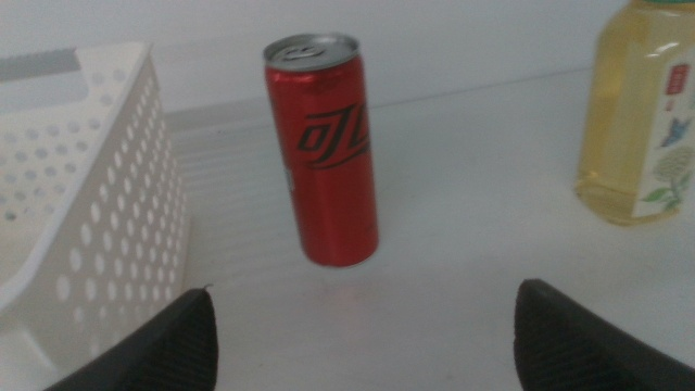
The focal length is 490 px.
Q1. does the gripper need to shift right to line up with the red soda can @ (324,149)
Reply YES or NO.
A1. NO

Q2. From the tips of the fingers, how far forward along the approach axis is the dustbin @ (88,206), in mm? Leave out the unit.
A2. 79

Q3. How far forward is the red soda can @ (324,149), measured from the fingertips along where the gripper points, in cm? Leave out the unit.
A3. 16.5

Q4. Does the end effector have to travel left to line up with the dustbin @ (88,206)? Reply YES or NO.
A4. YES

